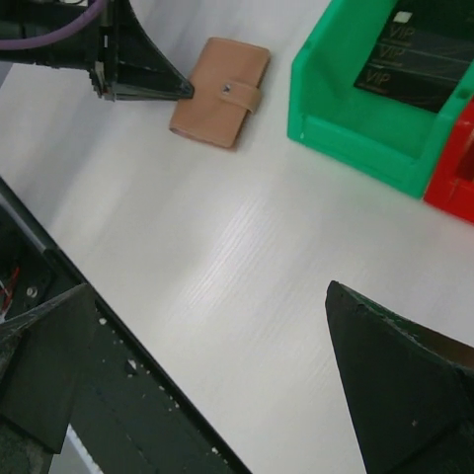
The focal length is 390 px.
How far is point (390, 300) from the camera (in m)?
0.296
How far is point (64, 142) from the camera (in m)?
0.527
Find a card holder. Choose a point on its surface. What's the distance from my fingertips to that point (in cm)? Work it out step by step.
Where the fingertips would meet: pixel (211, 292), depth ≈ 14.9 cm
Card holder: pixel (226, 76), depth ≈ 38.7 cm
Forward = object depth - fingertip depth = 38.7 - 14.9 = 23.8 cm
Right of the fingertips ≈ 0.9 cm
Down from the fingertips ≈ -18.5 cm
Total distance = √(forward² + right² + down²) = √(23.8² + 0.9² + (-18.5)²) = 30.2 cm
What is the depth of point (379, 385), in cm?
10.2
